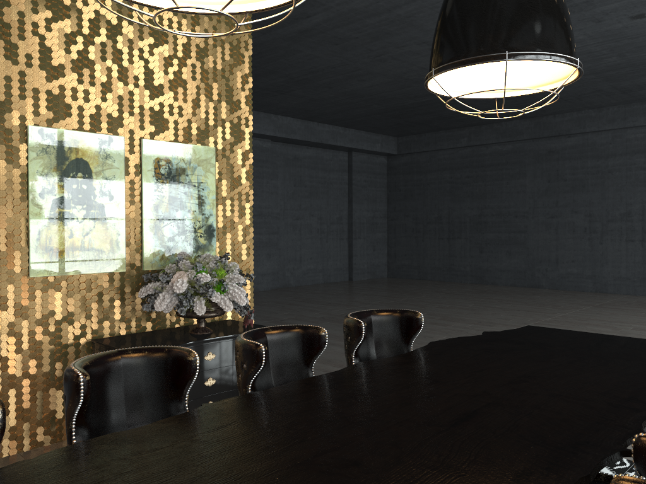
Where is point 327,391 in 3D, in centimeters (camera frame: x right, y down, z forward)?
(2, 62, 222)

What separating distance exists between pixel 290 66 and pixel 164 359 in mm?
8087

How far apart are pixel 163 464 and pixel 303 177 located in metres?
13.9

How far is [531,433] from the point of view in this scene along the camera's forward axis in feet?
5.77

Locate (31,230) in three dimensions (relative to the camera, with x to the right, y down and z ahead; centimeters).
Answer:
(-206, -4, 394)

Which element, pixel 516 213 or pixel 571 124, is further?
pixel 516 213

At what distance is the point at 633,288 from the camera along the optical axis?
12.7 m

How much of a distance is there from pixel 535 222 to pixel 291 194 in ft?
20.8

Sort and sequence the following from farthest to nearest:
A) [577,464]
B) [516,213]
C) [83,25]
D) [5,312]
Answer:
[516,213]
[83,25]
[5,312]
[577,464]

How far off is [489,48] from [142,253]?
337 centimetres

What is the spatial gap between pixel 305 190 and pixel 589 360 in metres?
12.8

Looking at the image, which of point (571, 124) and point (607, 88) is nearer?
point (607, 88)

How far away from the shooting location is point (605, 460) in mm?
1559

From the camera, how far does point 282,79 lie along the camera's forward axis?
1040 cm

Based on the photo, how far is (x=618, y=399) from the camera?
2.09m

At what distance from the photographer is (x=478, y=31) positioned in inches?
81.5

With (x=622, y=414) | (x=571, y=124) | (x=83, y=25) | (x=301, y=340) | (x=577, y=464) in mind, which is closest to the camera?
(x=577, y=464)

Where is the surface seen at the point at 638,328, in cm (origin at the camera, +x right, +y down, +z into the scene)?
(488, 142, 864)

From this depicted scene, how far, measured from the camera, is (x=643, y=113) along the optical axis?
12.4m

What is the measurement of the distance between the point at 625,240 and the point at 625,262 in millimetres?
507

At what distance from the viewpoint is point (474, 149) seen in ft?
50.8

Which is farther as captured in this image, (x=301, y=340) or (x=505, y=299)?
(x=505, y=299)

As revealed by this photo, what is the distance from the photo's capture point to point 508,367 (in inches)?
102
